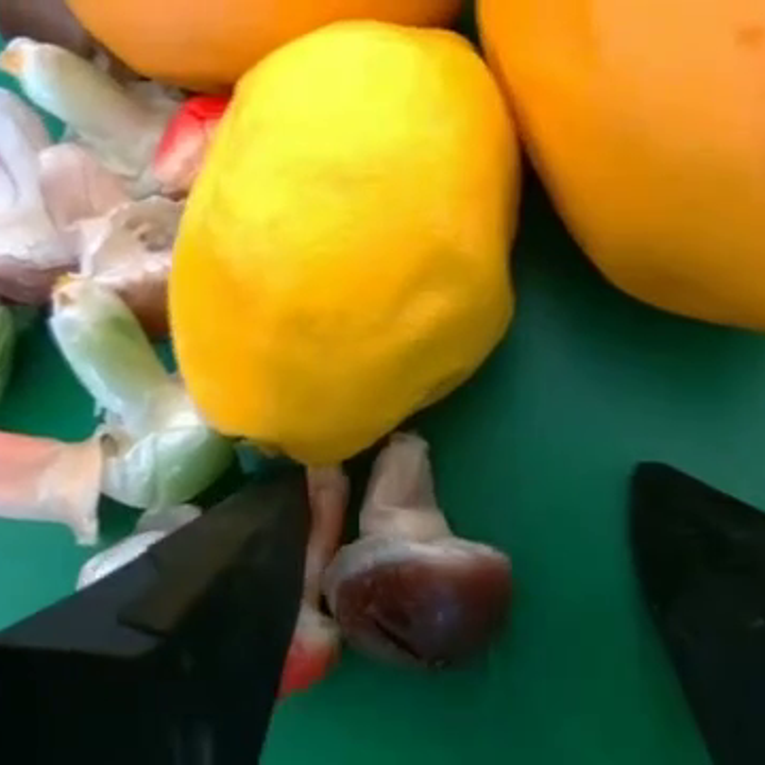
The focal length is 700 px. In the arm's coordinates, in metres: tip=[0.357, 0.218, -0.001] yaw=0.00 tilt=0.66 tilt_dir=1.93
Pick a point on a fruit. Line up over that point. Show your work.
Fruit: at (746, 128)
Spot straight below the gripper: (483, 504)
Offset right in the image: about 0.038 m
Offset up in the image: about 0.038 m
Image right, in the arm's axes = (cos(yaw), sin(yaw)) = (cos(0.00), sin(0.00)) = (1.000, 0.000)
Image up, in the arm's axes = (-sin(yaw), cos(yaw)) = (0.000, 1.000)
Move = offset right * image right + offset up * image up = 0.038 * (1.000, 0.000) + 0.038 * (0.000, 1.000) = (0.038, 0.038) m
Target = tip + move = (0.357, 0.218) + (0.038, 0.038) = (0.395, 0.256) m
Length of the move = sqrt(0.038^2 + 0.038^2) = 0.054 m
Lined up to begin with (within 0.02 m)? 0.054 >= 0.02, so no
